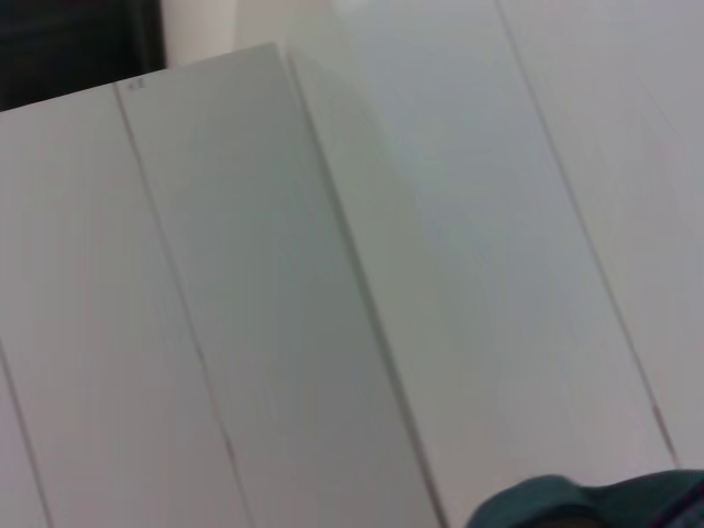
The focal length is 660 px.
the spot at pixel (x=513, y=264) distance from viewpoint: 31.6in
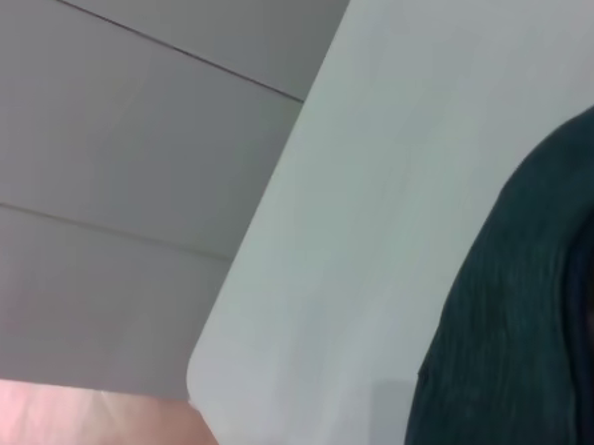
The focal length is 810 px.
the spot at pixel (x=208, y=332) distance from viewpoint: 30.0in
